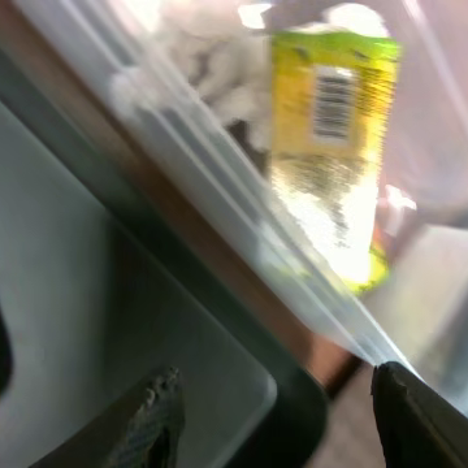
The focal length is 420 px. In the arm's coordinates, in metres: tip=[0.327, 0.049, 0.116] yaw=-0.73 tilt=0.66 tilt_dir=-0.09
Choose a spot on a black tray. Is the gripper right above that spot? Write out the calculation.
Black tray: pixel (105, 307)
Where the gripper would land: (137, 288)
Offset right in the picture ≈ -0.014 m
Offset up in the picture ≈ -0.007 m
Picture right, in the arm's axes = (cos(yaw), sin(yaw)) = (cos(-0.73), sin(-0.73)) = (0.745, -0.667)
Picture up, in the arm's axes = (-sin(yaw), cos(yaw)) = (0.667, 0.745)
Move = offset right · picture right + offset up · picture up = -0.014 · (0.745, -0.667) + (-0.007) · (0.667, 0.745) = (-0.015, 0.004) m
Target = tip + move = (0.327, 0.049) + (-0.015, 0.004) = (0.312, 0.053) m
Length of the move = √((-0.015)² + 0.004²) = 0.016 m
Lined up (within 0.02 m)? 0.016 < 0.02, so yes
